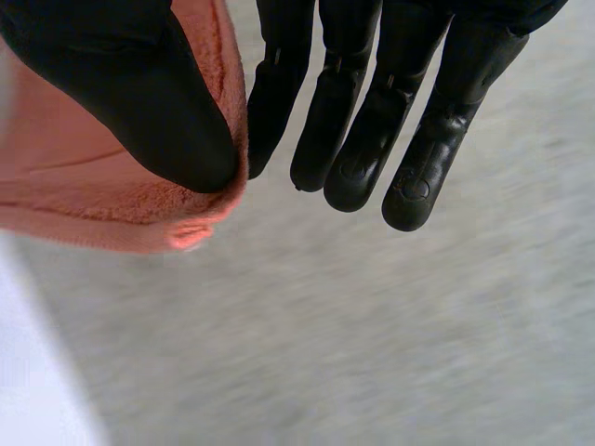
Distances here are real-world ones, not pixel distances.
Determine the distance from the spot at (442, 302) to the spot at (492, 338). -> Around 11.2 cm.
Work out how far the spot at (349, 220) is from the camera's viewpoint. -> Around 56.9 cm.
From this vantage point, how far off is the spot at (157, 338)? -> Around 53.7 cm.
